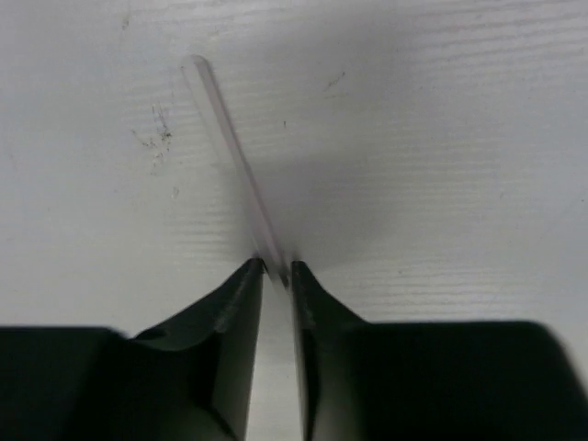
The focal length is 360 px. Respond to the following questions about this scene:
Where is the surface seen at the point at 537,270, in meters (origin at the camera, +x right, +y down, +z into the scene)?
(0.103, 0.018, 0.147)

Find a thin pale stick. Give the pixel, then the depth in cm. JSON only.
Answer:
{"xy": [229, 147], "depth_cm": 12.5}

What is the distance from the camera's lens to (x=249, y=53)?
110mm

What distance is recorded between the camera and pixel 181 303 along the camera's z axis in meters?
0.159

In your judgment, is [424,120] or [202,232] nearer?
[424,120]

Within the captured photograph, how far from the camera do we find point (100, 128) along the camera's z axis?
4.80 inches

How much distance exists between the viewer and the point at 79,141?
12.4 cm

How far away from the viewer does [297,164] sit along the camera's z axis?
12.7 centimetres

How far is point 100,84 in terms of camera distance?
115 millimetres

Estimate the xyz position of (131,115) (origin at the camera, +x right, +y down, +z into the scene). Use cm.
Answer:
(-5.3, -3.7, 12.0)

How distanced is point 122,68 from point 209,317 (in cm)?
8.4

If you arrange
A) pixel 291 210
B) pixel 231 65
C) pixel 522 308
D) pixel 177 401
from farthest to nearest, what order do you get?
pixel 522 308 > pixel 291 210 > pixel 231 65 > pixel 177 401

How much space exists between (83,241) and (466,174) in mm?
150

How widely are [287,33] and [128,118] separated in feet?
0.195

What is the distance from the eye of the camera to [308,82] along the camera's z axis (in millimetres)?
114

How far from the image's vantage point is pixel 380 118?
0.119 meters

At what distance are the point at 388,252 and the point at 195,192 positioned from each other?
0.079 meters

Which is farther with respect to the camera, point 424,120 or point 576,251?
point 576,251
